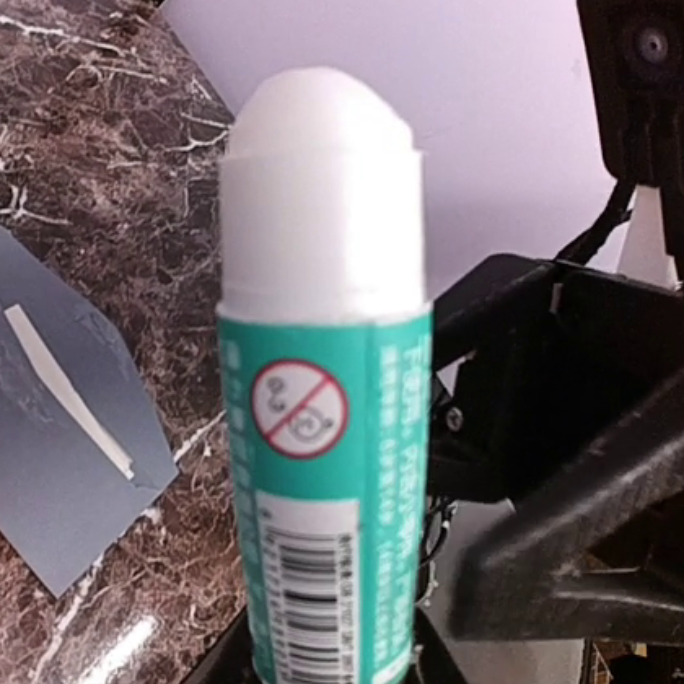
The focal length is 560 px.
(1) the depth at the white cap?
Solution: 1.9 inches
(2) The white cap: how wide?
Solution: 0.8 inches
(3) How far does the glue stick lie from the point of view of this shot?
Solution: 2.0 inches
